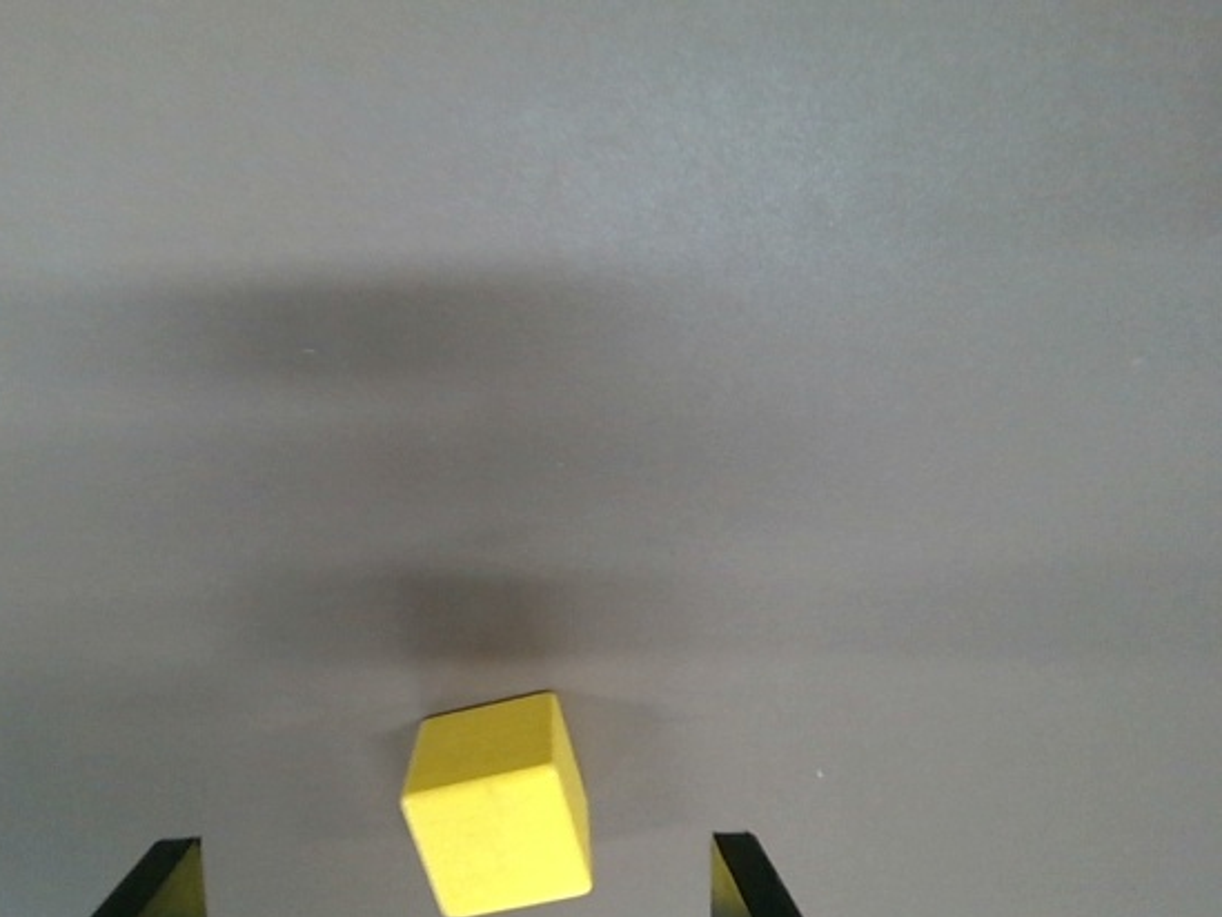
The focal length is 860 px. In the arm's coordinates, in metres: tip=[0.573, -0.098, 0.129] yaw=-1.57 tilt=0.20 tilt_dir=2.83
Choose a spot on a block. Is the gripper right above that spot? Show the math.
Block: at (495, 804)
Where the gripper would land: (503, 594)
Error right in the picture: about 0.000 m
Error up in the picture: about -0.049 m
Picture right, in the arm's axes = (cos(yaw), sin(yaw)) = (cos(-1.57), sin(-1.57)) = (0.001, -1.000)
Picture up, in the arm's axes = (-sin(yaw), cos(yaw)) = (1.000, 0.001)
Move = error right * picture right + error up * picture up = 0.000 * (0.001, -1.000) + (-0.049) * (1.000, 0.001) = (-0.049, 0.000) m
New position = tip + move = (0.573, -0.098) + (-0.049, 0.000) = (0.524, -0.098) m
Distance to move = sqrt((-0.049)^2 + 0.000^2) = 0.049 m
Lined up (within 0.02 m)? 0.049 >= 0.02, so no
